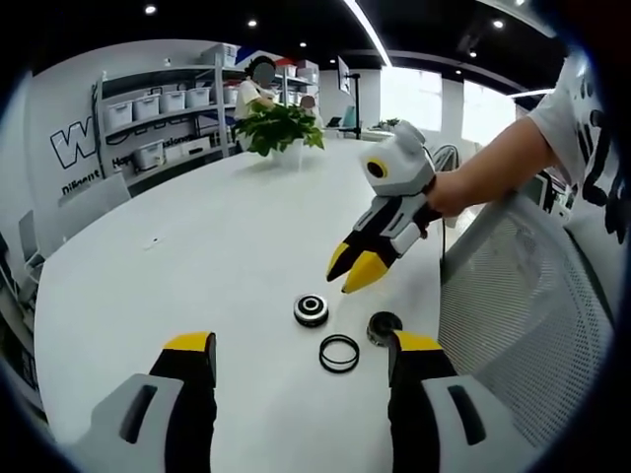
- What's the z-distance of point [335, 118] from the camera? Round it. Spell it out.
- One hundred ninety-four centimetres.
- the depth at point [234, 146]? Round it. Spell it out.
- Two hundred thirty-three centimetres.
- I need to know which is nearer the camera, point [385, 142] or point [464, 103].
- Point [385, 142].
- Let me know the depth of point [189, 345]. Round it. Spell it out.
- Eight centimetres.
